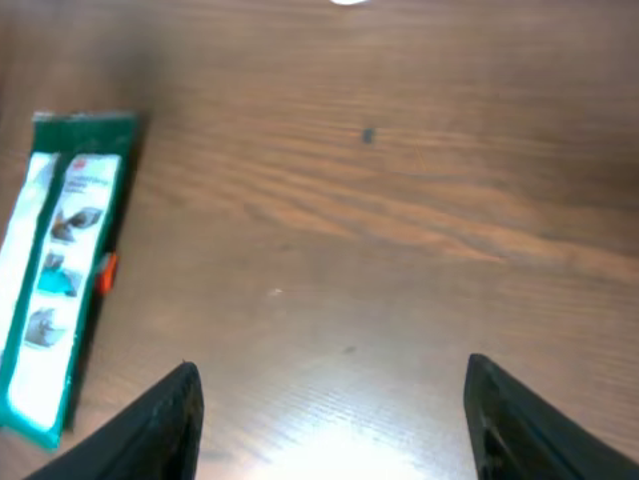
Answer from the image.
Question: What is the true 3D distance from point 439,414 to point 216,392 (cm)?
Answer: 17cm

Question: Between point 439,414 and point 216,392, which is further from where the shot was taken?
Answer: point 216,392

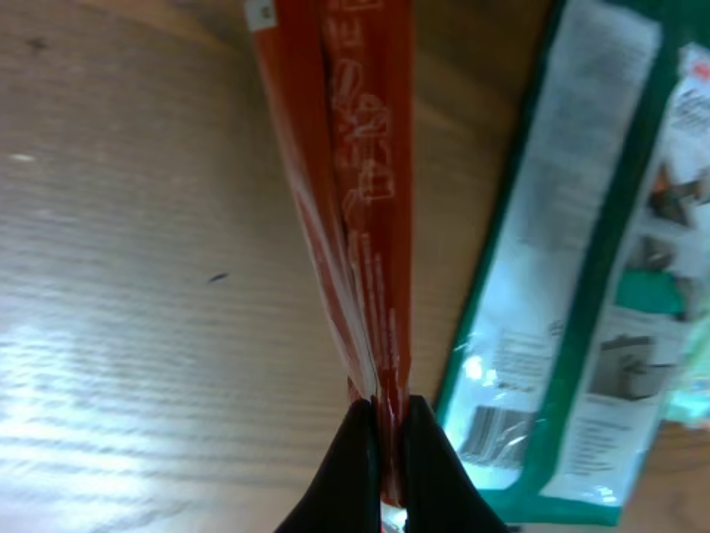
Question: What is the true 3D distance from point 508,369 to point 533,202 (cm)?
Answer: 8cm

